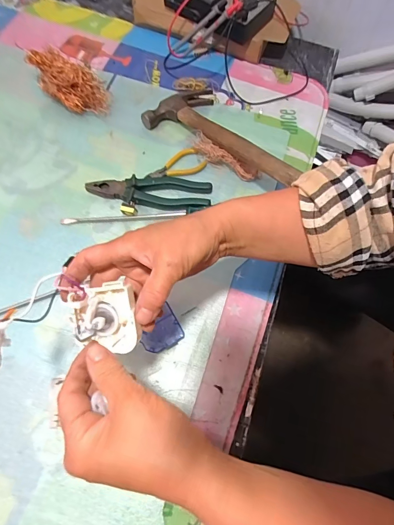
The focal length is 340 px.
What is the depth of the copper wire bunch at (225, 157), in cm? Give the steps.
Edge pixels: (194, 132), (257, 177)
True size across the line of sight ≈ 12.7 cm
Size in the image = √((257 - 194)² + (177 - 132)²) = 77 px
Depth = focal length × true size / size in the image = 340 × 12.7 / 77 = 56.1 cm
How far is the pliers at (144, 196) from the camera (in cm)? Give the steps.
Edge pixels: (85, 189), (212, 189)
True size across the line of sight ≈ 20.2 cm
Size in the image = 212 - 85 = 127 px
Depth = focal length × true size / size in the image = 340 × 20.2 / 127 = 54.1 cm
